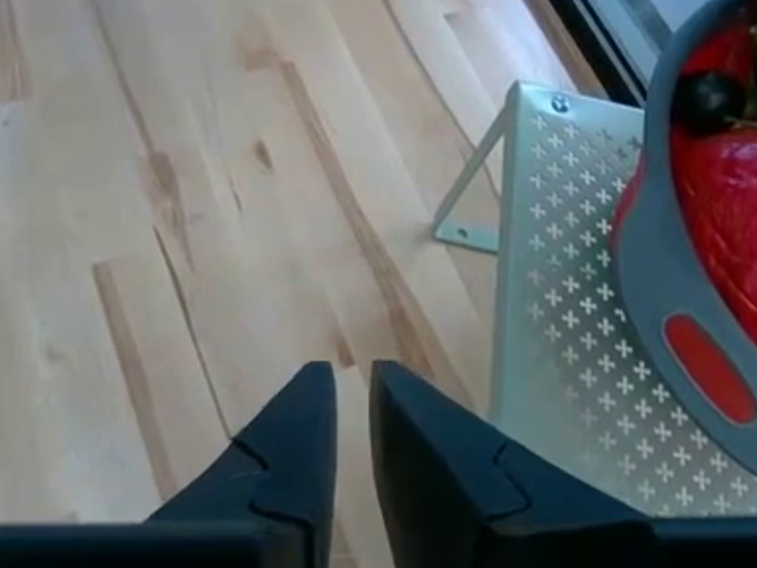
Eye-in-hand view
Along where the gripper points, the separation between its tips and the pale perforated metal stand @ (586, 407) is 12.6cm.
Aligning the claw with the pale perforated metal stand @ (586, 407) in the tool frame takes 10.1cm right and 7.9cm down.
